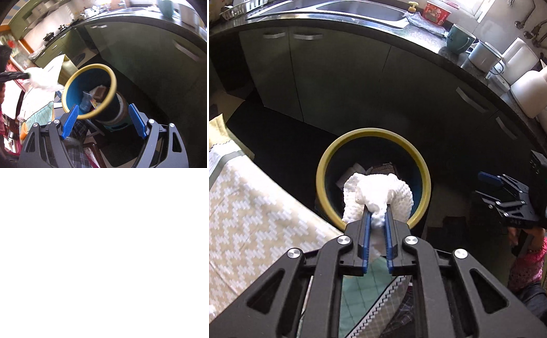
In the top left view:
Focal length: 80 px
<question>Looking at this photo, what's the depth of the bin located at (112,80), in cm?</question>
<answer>Depth: 24.3 centimetres.</answer>
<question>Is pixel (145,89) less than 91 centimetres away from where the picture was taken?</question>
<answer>Yes.</answer>
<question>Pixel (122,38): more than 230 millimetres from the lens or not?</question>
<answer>Yes.</answer>
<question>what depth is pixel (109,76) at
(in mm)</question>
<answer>Its depth is about 312 millimetres.</answer>
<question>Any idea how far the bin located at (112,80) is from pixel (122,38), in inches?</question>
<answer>Around 15.5 inches, point to point.</answer>
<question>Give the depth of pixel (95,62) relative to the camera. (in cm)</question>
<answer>Looks like 142.2 centimetres.</answer>
